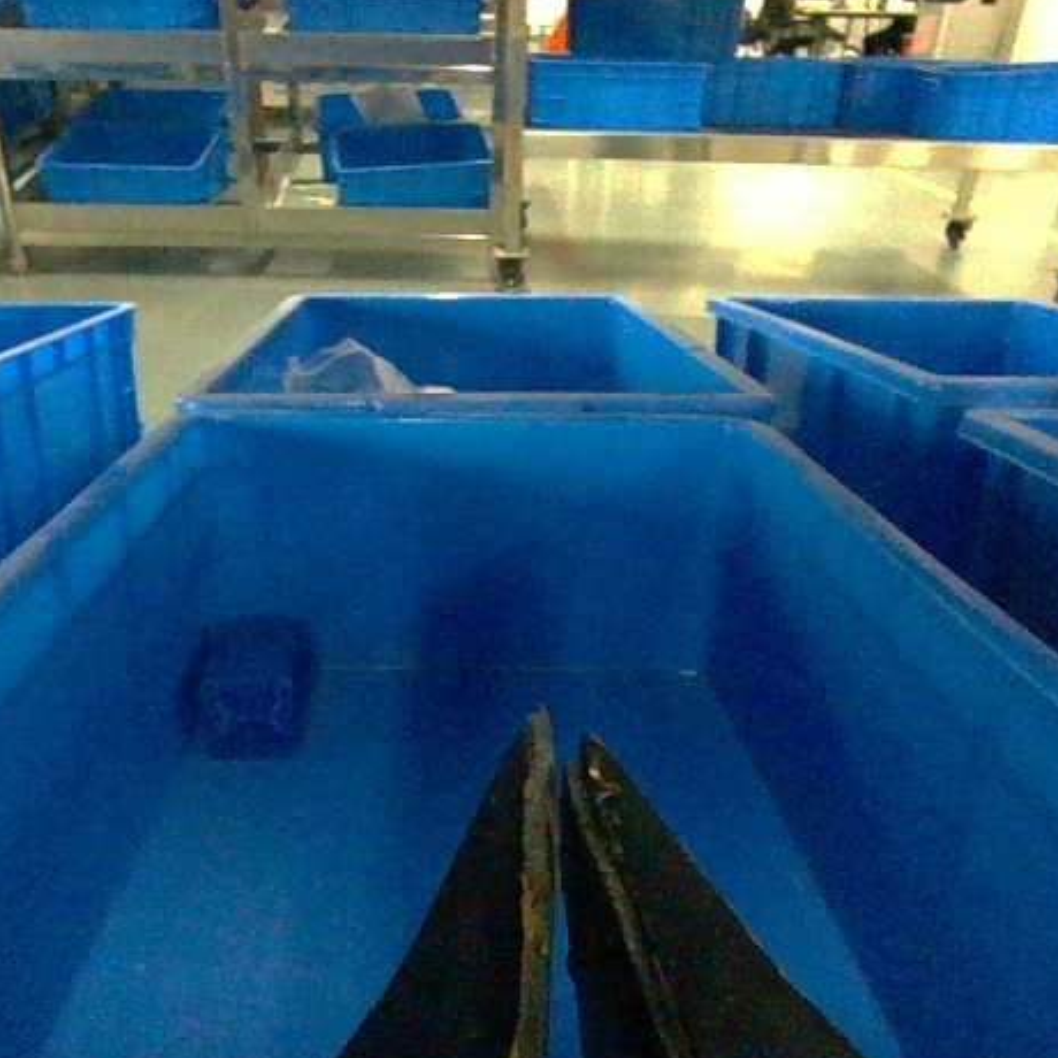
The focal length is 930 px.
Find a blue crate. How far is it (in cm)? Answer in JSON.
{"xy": [608, 339], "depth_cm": 94.5}
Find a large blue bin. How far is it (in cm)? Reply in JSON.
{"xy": [875, 380], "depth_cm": 59.8}
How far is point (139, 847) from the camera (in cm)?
41.3
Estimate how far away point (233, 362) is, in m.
0.620
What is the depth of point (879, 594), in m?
0.338
